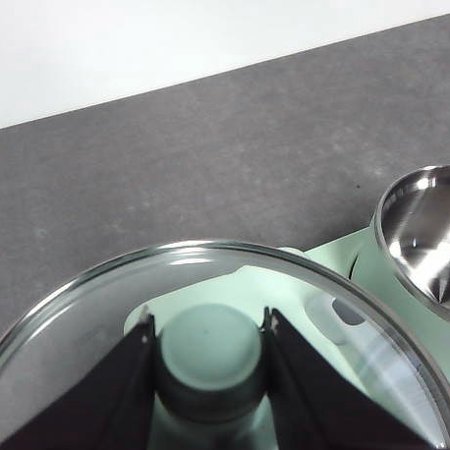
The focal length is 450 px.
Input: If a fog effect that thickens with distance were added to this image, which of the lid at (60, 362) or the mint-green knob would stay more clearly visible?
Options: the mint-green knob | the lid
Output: the mint-green knob
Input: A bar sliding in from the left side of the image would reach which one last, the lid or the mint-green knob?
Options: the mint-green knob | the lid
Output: the mint-green knob
